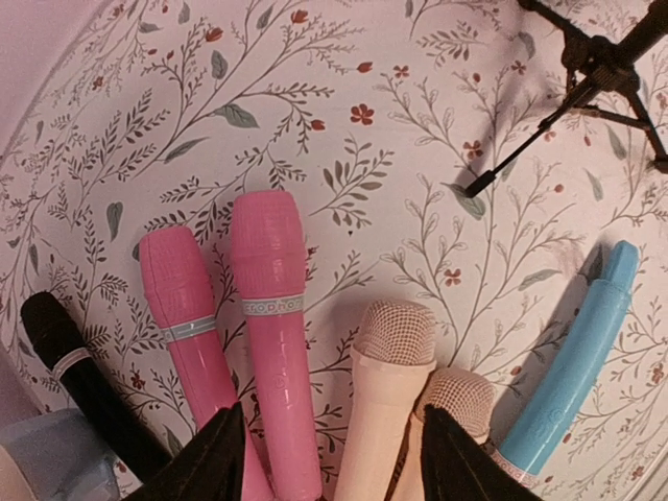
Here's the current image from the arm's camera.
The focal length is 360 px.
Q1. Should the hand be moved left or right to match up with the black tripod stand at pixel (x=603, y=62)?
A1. right

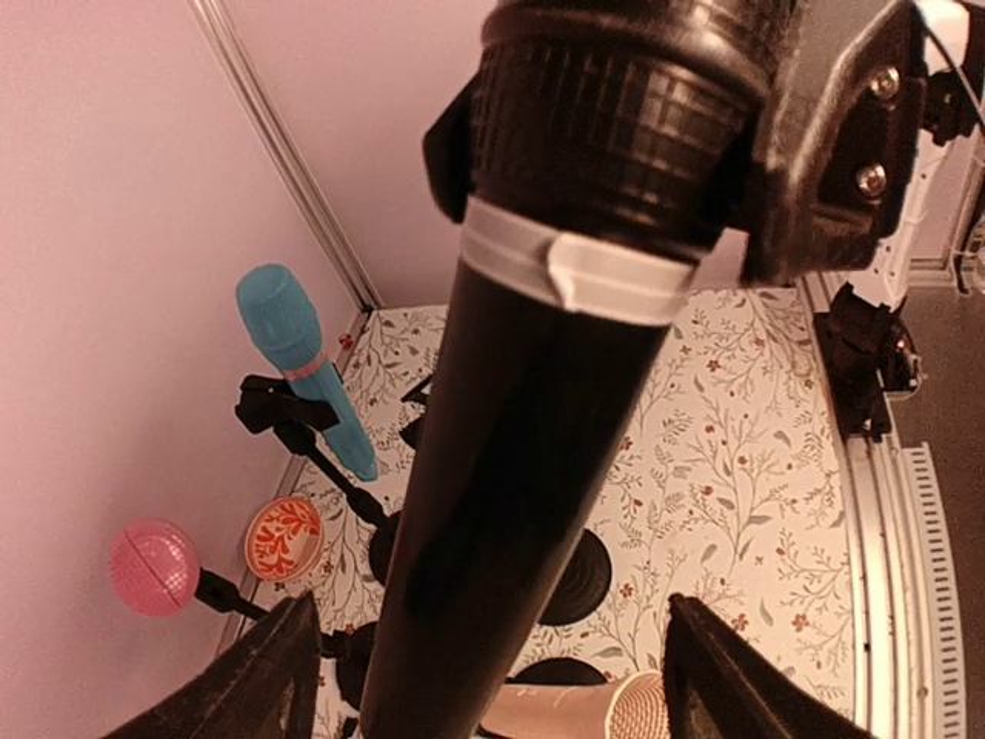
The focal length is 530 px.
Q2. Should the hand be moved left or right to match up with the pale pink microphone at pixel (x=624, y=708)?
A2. right

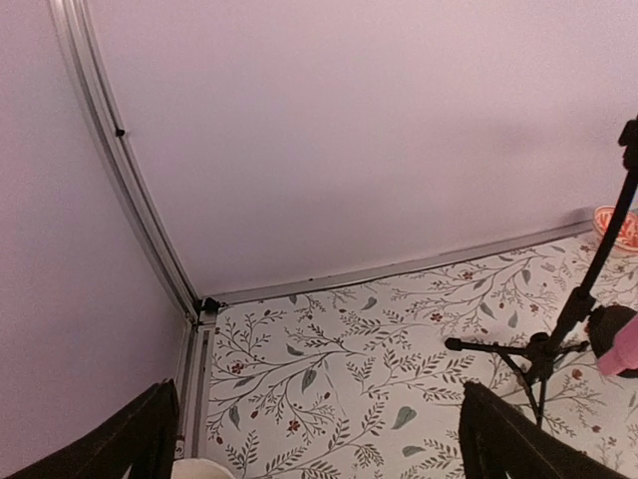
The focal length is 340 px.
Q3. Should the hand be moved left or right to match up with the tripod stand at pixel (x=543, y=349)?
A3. right

